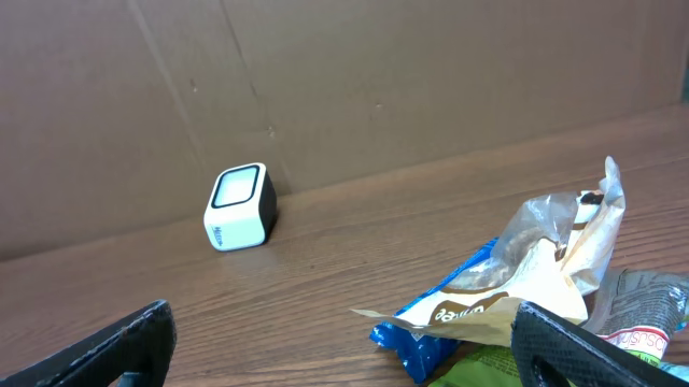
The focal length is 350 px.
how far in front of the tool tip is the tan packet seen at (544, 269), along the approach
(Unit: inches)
~3 inches
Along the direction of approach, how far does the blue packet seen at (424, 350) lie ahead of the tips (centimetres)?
~11 centimetres
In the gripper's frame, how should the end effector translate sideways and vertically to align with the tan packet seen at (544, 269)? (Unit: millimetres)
110 millimetres to the right, 46 millimetres down
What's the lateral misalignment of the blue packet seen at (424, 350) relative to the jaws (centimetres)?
6 centimetres to the right
